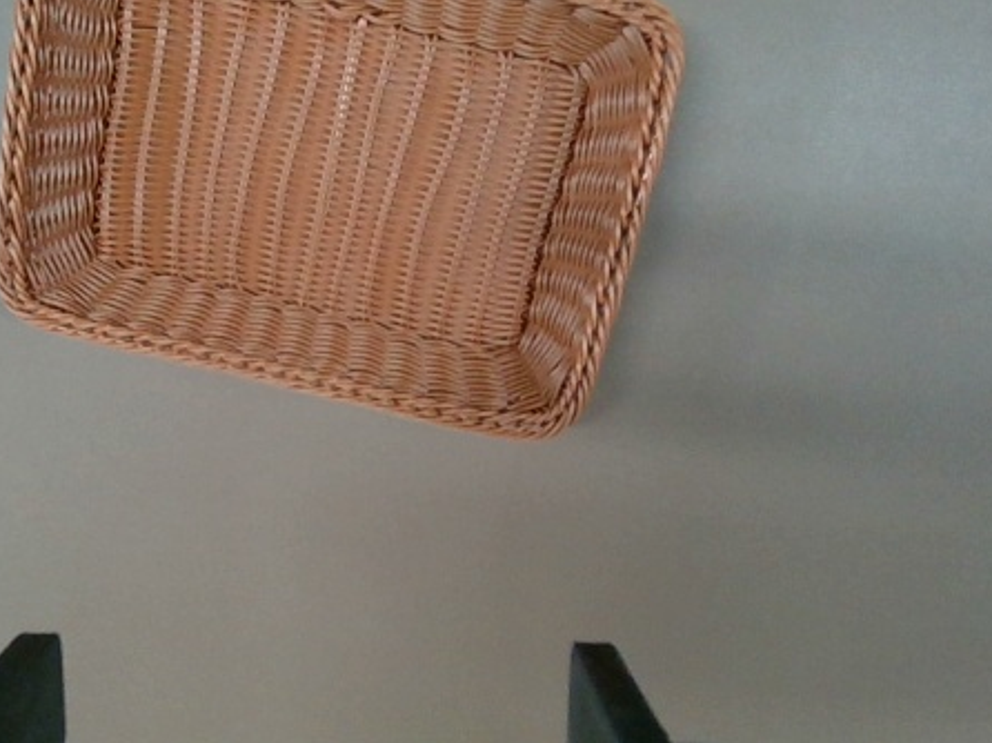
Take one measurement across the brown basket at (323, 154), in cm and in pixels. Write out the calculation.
Actual size ≈ 34.2 cm
Edge pixels: (11, 80), (636, 229)
Size in pixels = √((636 - 11)² + (229 - 80)²) = 643 px
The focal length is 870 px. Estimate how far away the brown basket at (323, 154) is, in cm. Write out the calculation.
Depth = focal length × actual size / size in pixels = 870 × 34.2 / 643 = 46.3 cm
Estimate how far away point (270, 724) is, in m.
0.617
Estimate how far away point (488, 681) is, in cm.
60.1
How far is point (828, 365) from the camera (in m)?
0.537
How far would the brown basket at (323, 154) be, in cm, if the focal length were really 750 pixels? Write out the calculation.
Depth = focal length × actual size / size in pixels = 750 × 34.2 / 643 = 39.9 cm
